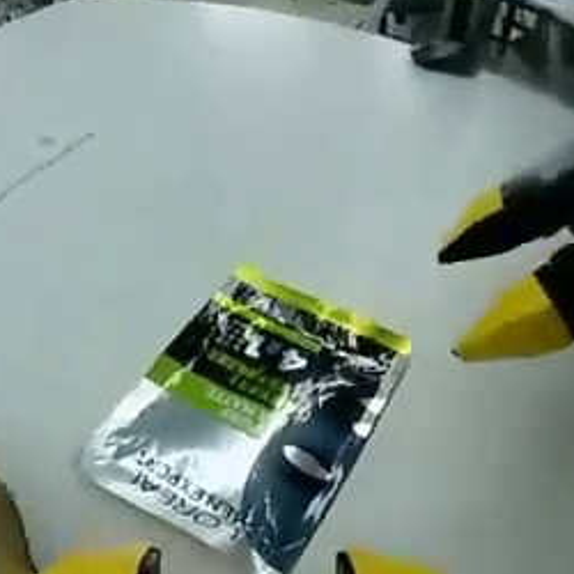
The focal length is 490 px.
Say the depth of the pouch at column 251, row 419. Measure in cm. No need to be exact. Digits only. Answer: 24
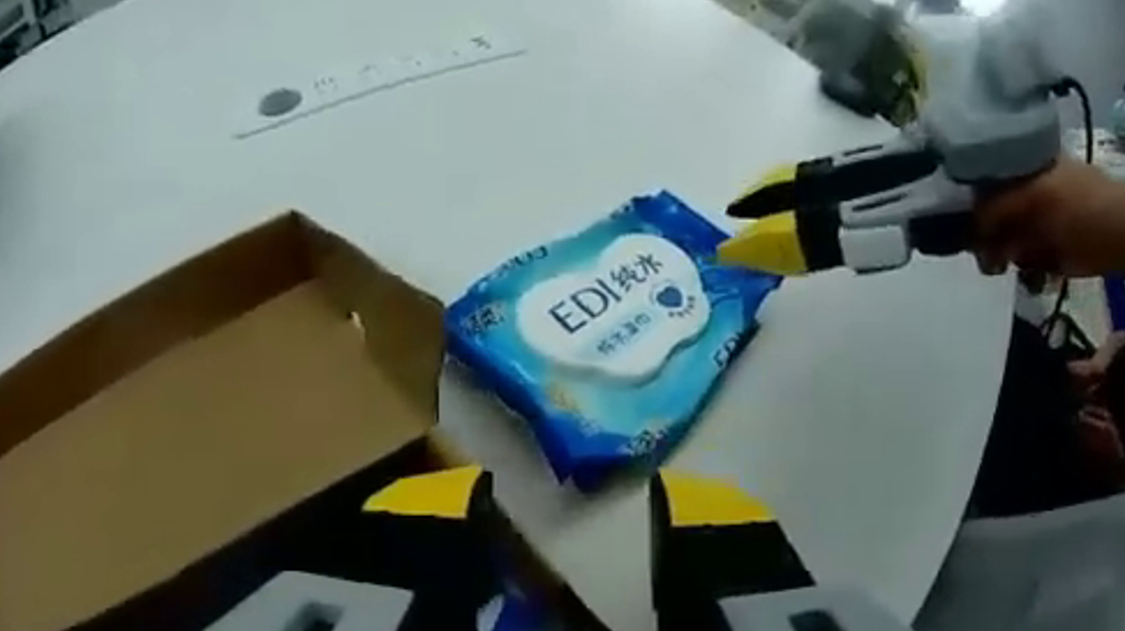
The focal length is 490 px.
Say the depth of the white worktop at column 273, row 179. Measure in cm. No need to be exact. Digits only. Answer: 30
